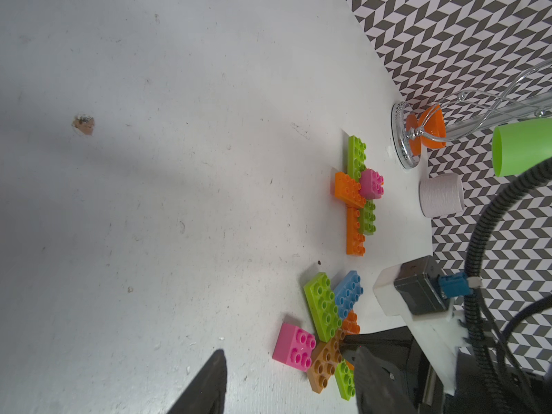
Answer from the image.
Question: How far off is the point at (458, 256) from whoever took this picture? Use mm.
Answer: 669 mm

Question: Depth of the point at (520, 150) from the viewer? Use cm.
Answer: 37.6 cm

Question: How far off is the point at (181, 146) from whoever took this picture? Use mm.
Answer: 177 mm

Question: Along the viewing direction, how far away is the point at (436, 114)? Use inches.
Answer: 23.3 in

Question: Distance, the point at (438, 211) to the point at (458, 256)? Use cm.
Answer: 18.6 cm

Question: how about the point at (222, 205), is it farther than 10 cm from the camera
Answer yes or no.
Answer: yes

